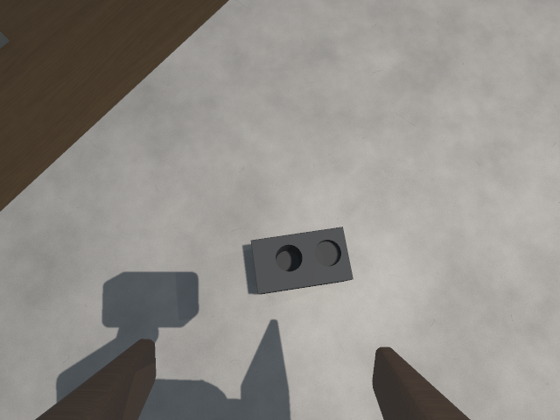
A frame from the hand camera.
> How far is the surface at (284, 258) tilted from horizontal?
about 1 deg
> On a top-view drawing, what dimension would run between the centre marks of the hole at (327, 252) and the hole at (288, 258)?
about 3 centimetres
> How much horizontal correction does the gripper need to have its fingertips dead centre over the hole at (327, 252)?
about 7 centimetres
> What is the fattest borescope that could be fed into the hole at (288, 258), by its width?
about 2 centimetres
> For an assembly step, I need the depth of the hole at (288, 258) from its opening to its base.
about 4 centimetres
